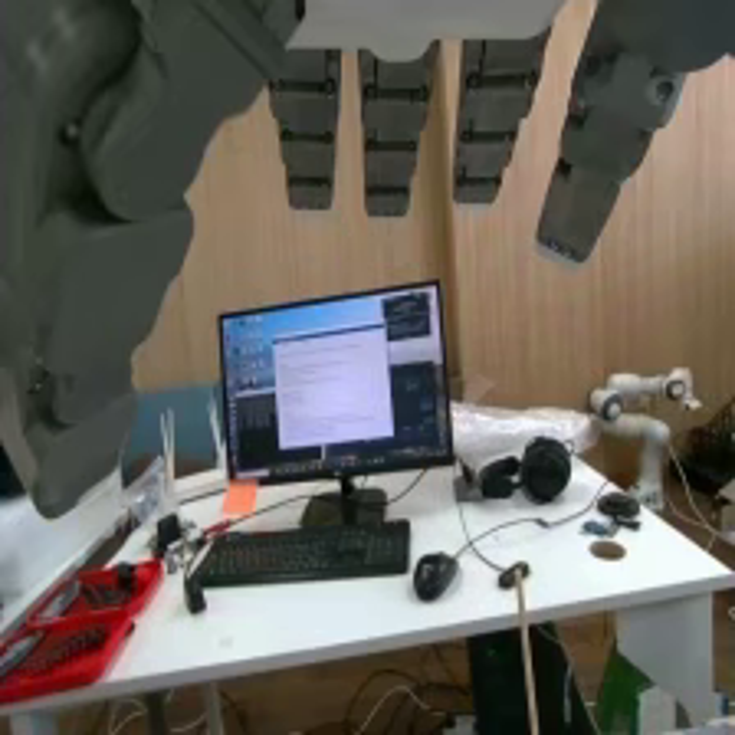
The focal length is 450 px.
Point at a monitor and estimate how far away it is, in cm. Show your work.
Pixel: (336, 385)
Opposite edges: (224, 416), (447, 396)
Apparent size = √((447 - 224)² + (416 - 396)²) = 224 px
Actual size ≈ 53.6 cm
Depth = focal length · actual size / apparent size = 450 · 53.6 / 224 = 107.7 cm
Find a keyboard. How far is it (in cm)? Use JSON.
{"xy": [303, 556], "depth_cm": 91.2}
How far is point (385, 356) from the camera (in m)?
1.054
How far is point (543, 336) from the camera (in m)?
2.655
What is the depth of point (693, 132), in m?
2.665
